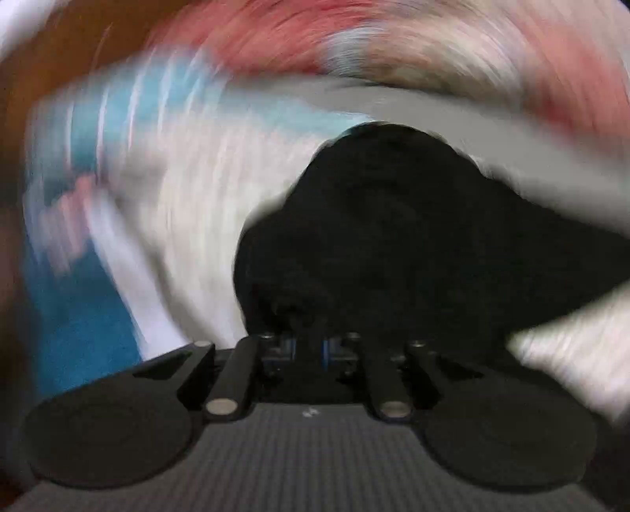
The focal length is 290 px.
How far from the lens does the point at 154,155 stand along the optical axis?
44.9 cm

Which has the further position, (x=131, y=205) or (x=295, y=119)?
(x=295, y=119)

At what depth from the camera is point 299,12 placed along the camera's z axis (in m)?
0.736

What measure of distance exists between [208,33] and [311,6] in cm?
36.1

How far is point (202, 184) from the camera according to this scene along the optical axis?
33.7cm

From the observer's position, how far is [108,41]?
0.570 meters

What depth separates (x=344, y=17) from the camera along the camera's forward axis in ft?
2.330

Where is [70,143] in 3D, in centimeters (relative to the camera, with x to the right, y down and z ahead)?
(-55.2, -25.3, 48.2)

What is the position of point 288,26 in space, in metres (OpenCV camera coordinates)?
(-0.059, -0.671, 0.688)

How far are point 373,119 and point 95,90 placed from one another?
0.808 meters

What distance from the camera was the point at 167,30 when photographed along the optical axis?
2.325 ft

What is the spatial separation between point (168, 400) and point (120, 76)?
39.96 inches

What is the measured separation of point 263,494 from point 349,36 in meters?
0.778

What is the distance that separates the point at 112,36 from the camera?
1.868 ft

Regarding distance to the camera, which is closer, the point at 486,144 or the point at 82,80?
the point at 486,144

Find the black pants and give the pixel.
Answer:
(394, 236)

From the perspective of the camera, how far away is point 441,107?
43.5 centimetres

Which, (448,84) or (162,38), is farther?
(162,38)
